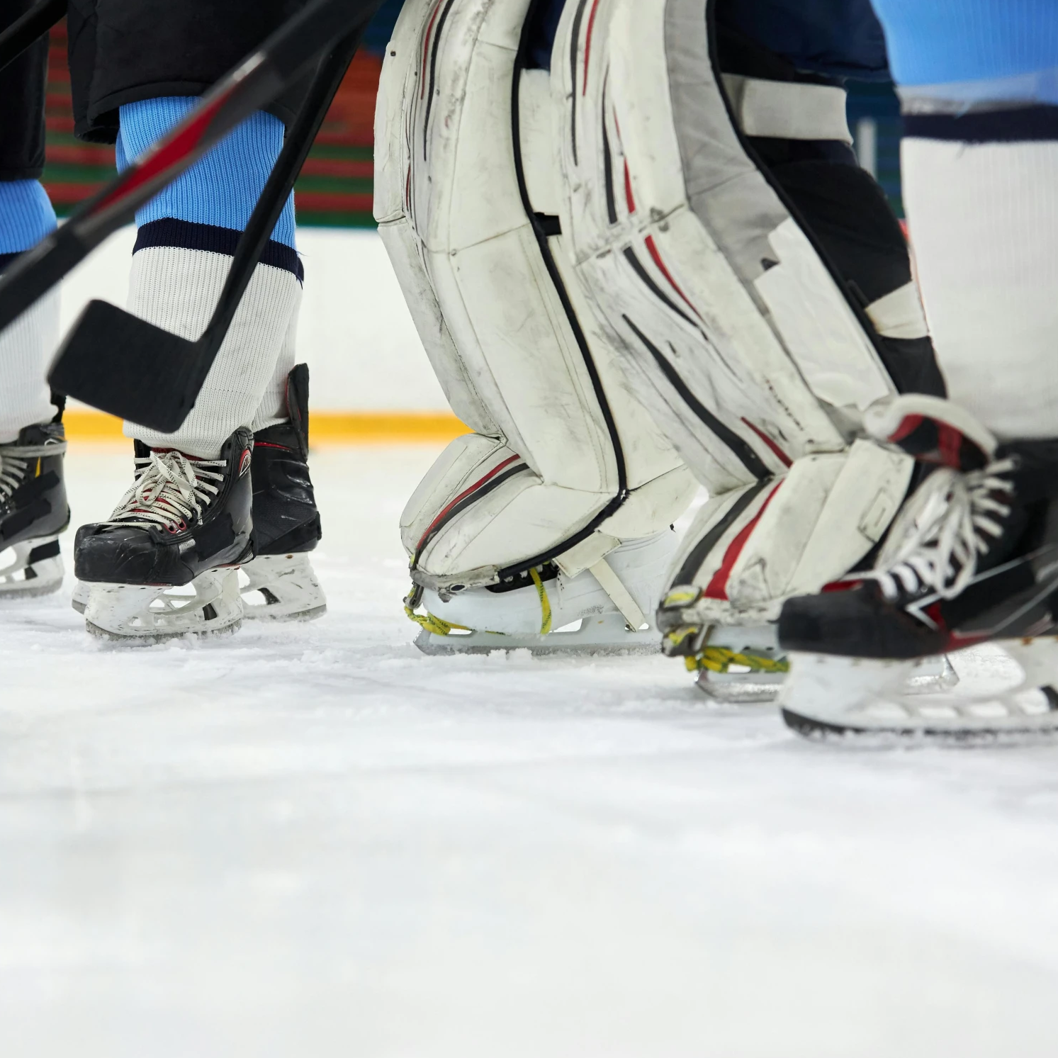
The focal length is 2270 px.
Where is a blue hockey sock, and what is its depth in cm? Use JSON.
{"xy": [201, 271], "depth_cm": 248.3}
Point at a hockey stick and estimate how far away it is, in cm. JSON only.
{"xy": [128, 331], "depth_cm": 208.0}
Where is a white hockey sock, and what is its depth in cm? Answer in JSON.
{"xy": [1017, 266], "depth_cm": 181.0}
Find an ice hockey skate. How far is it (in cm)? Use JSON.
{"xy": [959, 592], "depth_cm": 179.9}
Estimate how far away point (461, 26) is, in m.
2.27
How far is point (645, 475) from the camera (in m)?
2.33
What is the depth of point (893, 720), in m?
1.82
